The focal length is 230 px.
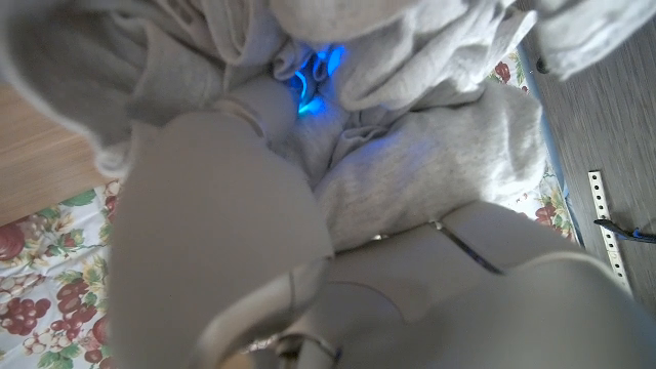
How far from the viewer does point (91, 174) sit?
0.32m

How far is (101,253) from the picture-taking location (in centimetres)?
39.1

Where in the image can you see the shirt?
(431, 175)

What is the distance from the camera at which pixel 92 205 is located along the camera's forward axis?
0.38m

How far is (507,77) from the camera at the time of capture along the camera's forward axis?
0.61 m

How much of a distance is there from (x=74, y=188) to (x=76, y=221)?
0.08 metres

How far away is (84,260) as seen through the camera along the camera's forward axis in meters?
0.39

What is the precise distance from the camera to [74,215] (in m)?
0.38

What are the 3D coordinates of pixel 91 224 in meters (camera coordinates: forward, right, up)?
(0.386, -0.404, -0.046)

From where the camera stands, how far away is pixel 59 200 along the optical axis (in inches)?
14.09

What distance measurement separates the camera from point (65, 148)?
0.24 m

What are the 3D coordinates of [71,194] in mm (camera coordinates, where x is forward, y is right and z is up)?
(355, -404, 2)
